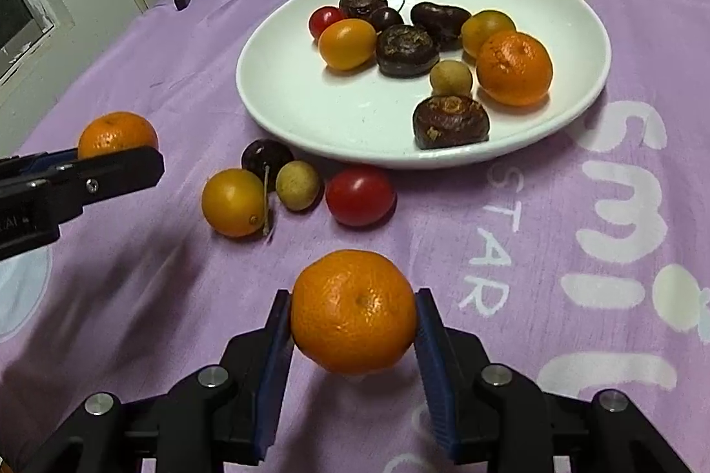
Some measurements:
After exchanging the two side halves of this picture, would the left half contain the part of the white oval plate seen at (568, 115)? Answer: yes
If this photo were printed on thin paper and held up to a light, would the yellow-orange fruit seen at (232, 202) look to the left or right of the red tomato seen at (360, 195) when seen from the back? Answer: right
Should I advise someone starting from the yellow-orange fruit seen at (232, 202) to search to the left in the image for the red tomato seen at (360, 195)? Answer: no
